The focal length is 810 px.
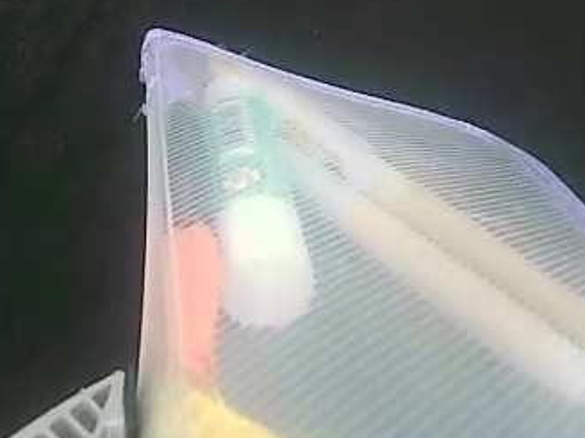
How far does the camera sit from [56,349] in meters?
0.234

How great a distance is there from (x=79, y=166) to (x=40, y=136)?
0.047 feet

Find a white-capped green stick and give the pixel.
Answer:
(255,214)

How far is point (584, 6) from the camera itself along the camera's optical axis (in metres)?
0.321

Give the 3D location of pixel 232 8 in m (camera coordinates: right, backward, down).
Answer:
(-0.020, -0.269, -0.068)

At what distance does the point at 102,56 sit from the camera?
24.9cm

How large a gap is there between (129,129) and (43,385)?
82 millimetres

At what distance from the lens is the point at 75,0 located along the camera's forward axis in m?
0.247

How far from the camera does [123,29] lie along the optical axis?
0.828 feet

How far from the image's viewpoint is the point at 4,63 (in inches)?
9.36

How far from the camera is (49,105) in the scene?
24.1cm

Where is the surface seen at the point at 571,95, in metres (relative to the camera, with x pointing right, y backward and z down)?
(0.103, -0.319, -0.046)

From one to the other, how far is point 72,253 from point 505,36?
6.91 inches

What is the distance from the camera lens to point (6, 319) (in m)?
0.231
